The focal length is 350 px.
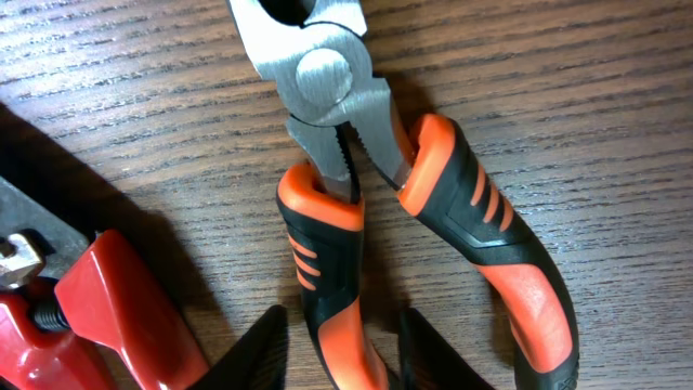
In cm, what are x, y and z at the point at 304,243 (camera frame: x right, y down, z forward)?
(-0.7, 1.0, 6.8)

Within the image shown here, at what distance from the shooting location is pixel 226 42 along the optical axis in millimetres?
67

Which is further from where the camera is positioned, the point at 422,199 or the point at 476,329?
the point at 476,329

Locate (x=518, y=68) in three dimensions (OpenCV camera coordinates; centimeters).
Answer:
(3.4, -2.4, 6.8)

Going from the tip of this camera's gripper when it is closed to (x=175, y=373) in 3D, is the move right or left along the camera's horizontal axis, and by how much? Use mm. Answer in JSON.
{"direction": "left", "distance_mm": 43}

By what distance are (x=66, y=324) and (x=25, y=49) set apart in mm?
62

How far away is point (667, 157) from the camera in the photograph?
75mm

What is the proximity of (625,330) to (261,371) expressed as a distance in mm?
101

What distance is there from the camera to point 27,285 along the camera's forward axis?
8.3cm

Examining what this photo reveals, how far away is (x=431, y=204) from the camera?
2.45 inches

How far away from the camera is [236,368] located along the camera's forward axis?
0.199ft

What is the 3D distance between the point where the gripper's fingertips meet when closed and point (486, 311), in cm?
4.0

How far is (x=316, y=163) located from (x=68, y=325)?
7.4cm

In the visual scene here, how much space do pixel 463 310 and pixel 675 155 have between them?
2.34 inches

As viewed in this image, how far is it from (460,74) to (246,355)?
68 millimetres

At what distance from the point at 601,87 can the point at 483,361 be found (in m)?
0.081

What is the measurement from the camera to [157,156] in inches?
3.06

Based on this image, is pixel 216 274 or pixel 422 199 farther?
pixel 216 274

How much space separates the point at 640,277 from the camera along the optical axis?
3.54 inches

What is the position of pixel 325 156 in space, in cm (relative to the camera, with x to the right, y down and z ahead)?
(-0.3, -0.7, 6.2)

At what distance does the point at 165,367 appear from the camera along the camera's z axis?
87 millimetres

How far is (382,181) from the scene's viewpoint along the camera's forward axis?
8.0 centimetres

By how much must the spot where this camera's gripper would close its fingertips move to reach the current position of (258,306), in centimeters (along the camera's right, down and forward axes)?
(-2.3, -0.4, 0.2)
